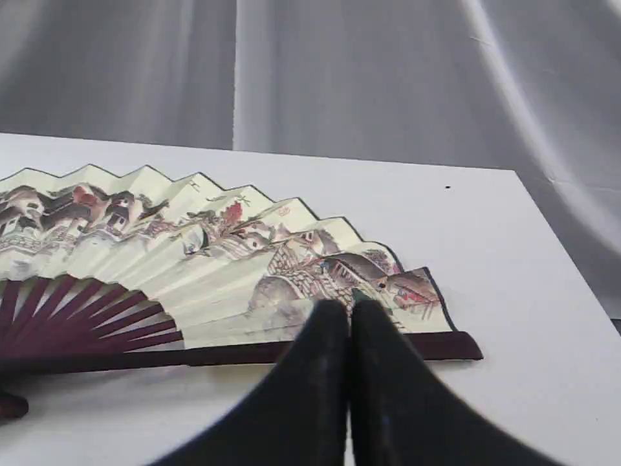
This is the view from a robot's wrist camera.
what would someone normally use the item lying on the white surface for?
It's waved by hand to make a cooling breeze, or displayed as decoration.
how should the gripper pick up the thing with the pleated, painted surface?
Grip it gently by the dark outer rib and avoid squeezing or tearing the pleats.
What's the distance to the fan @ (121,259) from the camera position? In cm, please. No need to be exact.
47 cm
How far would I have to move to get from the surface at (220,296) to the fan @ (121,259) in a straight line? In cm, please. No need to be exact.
9 cm
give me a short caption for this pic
An open folding fan with painted houses lies on a white table in front of a grey curtain.
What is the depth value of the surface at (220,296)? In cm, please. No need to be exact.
44 cm
